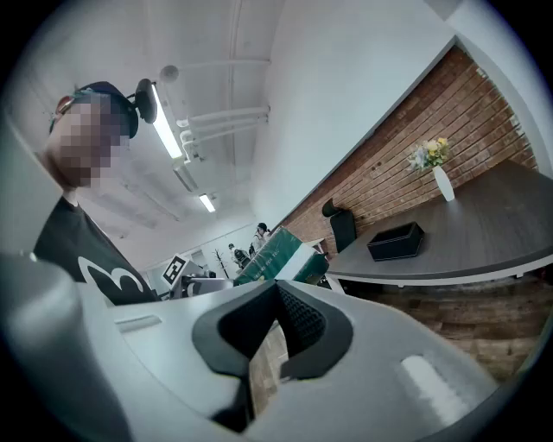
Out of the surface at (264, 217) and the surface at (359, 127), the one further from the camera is the surface at (264, 217).
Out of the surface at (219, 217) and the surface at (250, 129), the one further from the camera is the surface at (219, 217).
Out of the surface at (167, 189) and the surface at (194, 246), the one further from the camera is the surface at (194, 246).
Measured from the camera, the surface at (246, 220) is 508 cm away.
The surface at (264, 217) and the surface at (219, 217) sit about 192 cm from each other.
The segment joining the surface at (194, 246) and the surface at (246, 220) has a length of 222 cm.
